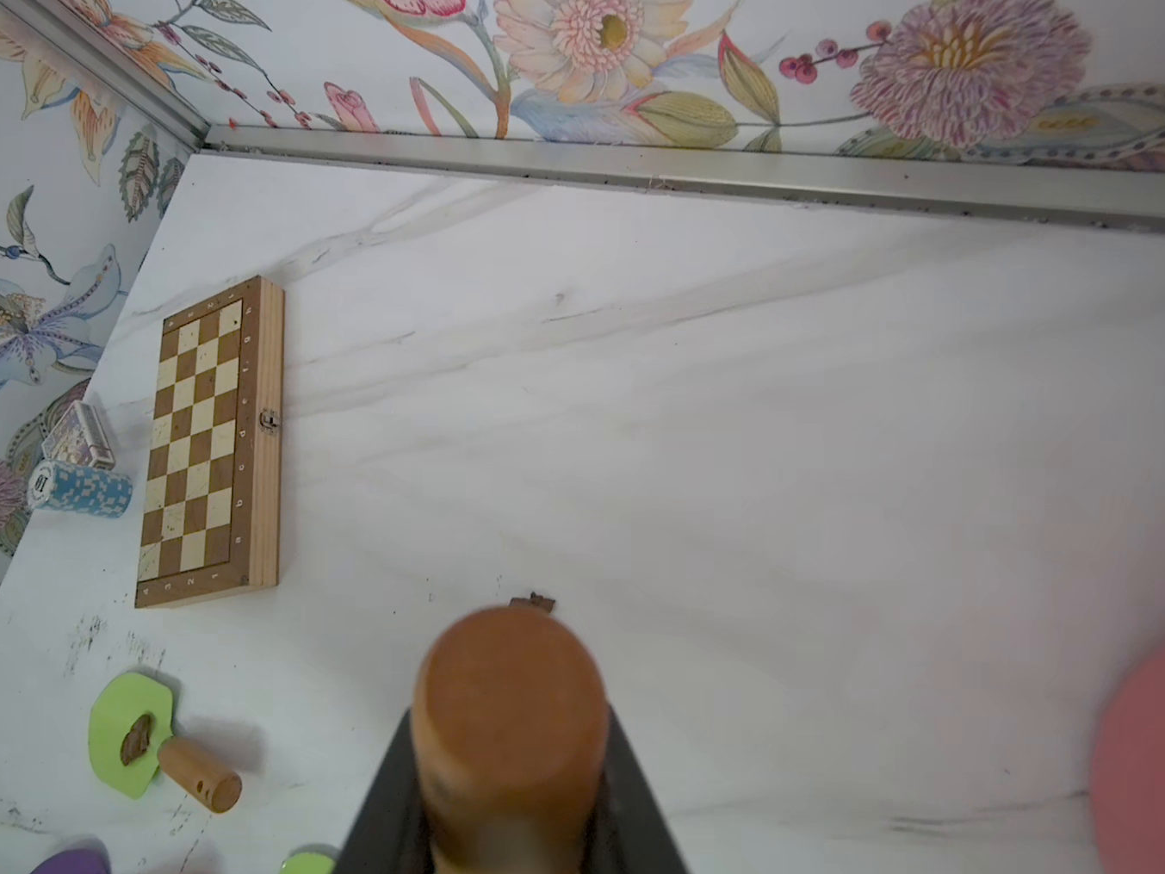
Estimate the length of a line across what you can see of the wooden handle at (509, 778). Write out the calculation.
Actual size ≈ 2.1 cm
Edges: (419, 778), (599, 778)
Size in the image = 599 - 419 = 180 px
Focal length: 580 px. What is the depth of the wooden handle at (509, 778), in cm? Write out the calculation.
Depth = focal length * actual size / size in the image = 580 * 2.1 / 180 = 6.8 cm
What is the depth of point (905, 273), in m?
0.299
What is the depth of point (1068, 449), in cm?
25.2
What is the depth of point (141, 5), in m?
0.507
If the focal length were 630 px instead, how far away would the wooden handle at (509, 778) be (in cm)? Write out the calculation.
Depth = focal length * actual size / size in the image = 630 * 2.1 / 180 = 7.3 cm
